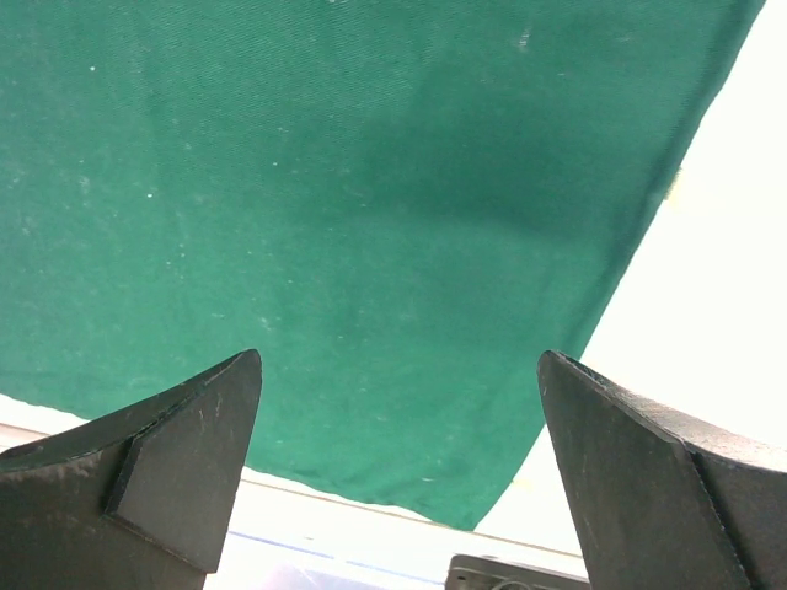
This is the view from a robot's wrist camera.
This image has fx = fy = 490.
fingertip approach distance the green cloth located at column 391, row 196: 6.4 cm
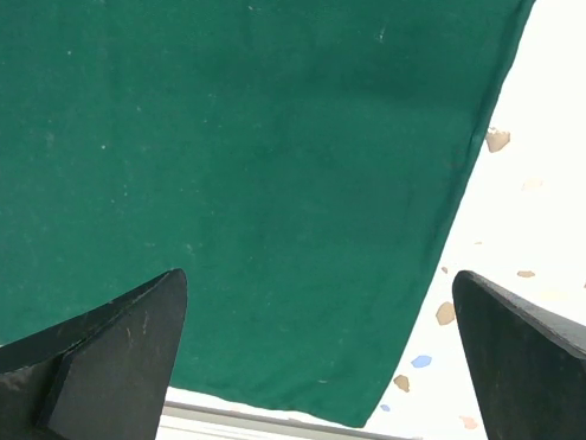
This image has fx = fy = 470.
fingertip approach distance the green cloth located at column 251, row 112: 10.6 cm
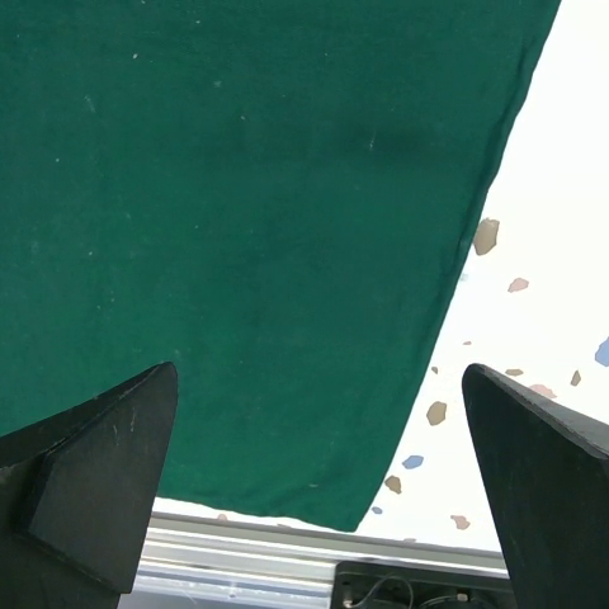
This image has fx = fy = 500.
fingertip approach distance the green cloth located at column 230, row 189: 11.6 cm
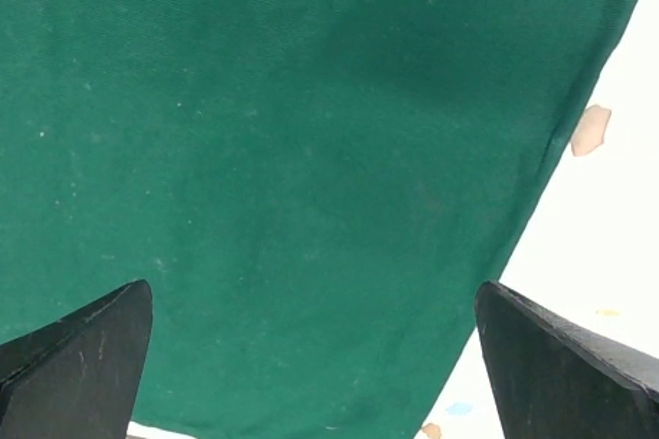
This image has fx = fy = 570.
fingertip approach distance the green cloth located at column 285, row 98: 7.9 cm
